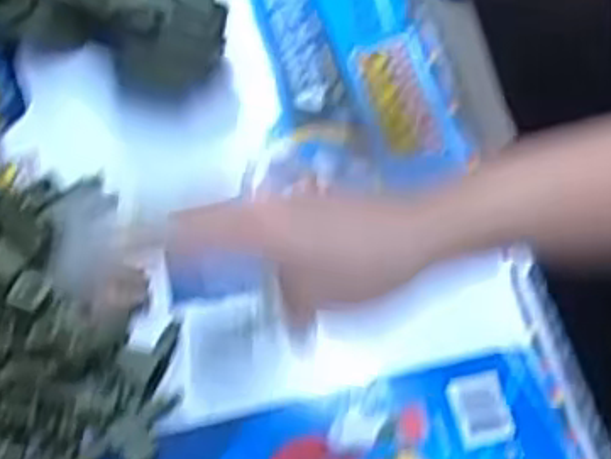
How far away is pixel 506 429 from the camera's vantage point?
53.5 centimetres

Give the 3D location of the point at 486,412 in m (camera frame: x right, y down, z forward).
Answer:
(0.095, 0.096, 0.540)

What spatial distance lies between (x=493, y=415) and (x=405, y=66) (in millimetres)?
225

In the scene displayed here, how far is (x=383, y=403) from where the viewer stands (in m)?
0.55

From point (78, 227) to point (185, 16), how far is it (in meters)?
0.14

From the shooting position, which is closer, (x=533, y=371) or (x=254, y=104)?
(x=533, y=371)

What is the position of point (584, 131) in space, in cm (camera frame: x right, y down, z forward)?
(10.4, -3.7, 38.2)

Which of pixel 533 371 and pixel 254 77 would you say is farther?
pixel 254 77

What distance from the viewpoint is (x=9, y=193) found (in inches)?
24.13

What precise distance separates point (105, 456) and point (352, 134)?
238 millimetres

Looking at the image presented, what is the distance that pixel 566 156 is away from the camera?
0.38 m

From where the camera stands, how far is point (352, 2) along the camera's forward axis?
0.66 metres

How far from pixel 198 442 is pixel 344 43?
270mm

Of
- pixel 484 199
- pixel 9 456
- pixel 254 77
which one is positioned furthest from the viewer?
pixel 254 77

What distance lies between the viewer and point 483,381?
0.55 m

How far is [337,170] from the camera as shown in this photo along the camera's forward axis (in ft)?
2.03

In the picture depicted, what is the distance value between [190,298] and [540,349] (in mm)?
202

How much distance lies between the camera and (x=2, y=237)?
1.798 feet

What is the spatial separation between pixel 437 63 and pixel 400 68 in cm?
2.3

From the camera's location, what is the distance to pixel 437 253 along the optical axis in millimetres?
396

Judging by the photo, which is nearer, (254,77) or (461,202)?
(461,202)

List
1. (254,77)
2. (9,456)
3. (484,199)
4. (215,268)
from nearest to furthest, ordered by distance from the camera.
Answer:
(484,199) → (9,456) → (215,268) → (254,77)

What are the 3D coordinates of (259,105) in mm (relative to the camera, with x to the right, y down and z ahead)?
(-38, -102, 839)
